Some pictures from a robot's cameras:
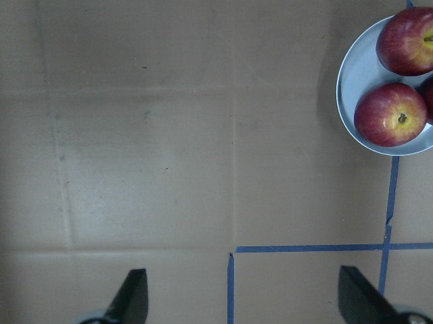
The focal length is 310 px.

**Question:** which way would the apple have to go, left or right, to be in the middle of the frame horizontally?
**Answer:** Left.

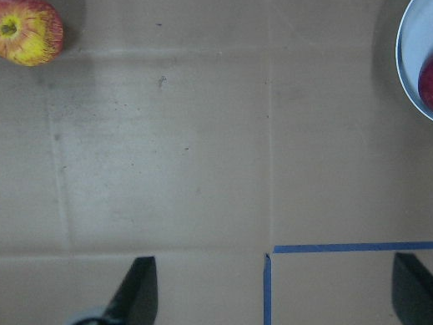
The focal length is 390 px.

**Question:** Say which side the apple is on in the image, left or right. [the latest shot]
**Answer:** Left.

